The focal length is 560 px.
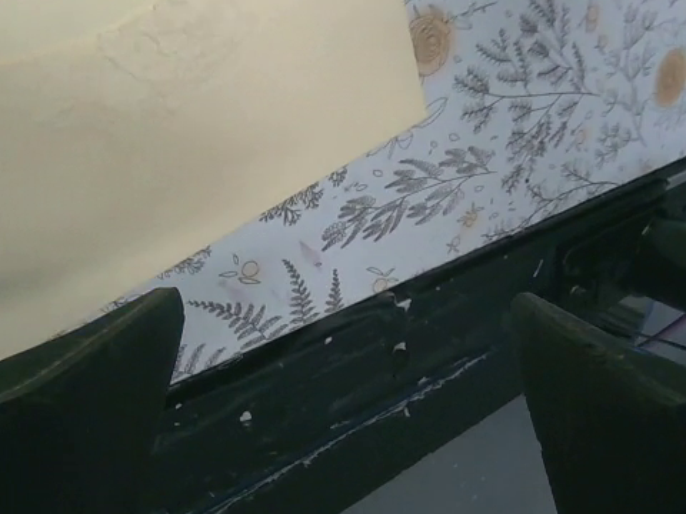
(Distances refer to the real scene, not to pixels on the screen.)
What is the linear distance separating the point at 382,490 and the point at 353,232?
0.578 ft

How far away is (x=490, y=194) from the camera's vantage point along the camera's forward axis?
30.3 cm

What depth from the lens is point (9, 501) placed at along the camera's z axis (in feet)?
0.255

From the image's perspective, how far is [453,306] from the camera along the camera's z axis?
32.1cm

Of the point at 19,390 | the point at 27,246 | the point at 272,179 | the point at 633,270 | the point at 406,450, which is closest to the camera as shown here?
the point at 19,390

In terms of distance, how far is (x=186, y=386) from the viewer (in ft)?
0.775

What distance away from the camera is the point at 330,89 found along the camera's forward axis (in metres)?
0.224

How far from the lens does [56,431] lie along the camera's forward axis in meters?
0.090

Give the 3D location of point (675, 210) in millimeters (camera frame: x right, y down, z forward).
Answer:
(256, -36, 425)

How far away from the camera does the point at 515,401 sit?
15.65 inches

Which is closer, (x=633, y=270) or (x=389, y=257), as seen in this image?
(x=389, y=257)

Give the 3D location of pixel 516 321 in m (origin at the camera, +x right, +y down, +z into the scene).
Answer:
(0.045, 0.017, 0.146)

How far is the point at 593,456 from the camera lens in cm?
10.1

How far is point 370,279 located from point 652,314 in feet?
0.984

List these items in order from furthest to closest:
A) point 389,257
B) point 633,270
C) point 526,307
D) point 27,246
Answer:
1. point 633,270
2. point 389,257
3. point 27,246
4. point 526,307

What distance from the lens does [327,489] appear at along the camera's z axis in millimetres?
310

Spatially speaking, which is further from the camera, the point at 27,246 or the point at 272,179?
the point at 272,179

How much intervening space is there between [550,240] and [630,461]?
0.282 meters

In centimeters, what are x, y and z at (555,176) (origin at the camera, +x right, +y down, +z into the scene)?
(12.7, -4.8, 33.0)

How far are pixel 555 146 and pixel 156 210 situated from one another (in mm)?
229

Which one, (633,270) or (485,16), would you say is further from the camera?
(633,270)

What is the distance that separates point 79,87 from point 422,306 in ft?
0.655

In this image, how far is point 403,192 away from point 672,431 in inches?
7.80
